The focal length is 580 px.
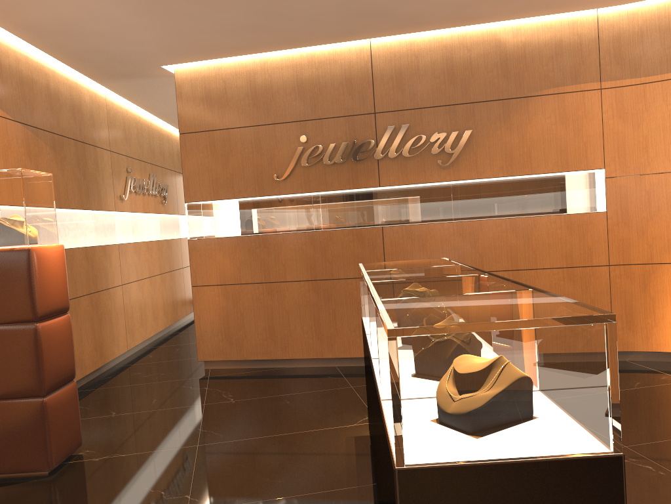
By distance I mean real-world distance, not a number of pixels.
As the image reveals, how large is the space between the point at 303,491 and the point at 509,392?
215cm

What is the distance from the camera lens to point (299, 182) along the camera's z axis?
20.0ft

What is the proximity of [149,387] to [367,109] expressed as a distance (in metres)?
3.56

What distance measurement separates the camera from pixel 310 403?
16.3ft

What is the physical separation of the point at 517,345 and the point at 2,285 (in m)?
3.39

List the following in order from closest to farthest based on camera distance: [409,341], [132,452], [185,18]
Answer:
1. [409,341]
2. [132,452]
3. [185,18]

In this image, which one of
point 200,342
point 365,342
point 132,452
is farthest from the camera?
point 200,342

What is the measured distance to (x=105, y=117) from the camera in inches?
279

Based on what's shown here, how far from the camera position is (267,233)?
20.3 ft

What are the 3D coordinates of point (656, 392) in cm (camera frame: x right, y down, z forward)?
(255, 111, 461)

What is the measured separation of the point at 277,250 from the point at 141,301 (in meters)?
2.74

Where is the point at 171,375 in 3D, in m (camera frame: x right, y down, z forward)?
(-1.78, 1.33, 6.31)

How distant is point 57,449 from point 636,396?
14.0ft

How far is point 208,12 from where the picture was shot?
188 inches

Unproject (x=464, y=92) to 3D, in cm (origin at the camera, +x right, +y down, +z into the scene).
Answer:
(126, -157, 571)

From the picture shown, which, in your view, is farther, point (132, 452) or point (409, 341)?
point (132, 452)

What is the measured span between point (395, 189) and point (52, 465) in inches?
150

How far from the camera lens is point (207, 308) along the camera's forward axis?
6369 mm

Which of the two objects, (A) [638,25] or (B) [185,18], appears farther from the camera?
(A) [638,25]

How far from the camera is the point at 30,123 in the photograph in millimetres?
5339

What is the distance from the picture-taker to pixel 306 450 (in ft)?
12.9

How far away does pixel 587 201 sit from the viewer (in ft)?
18.2

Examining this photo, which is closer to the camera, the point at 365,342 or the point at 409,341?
the point at 409,341
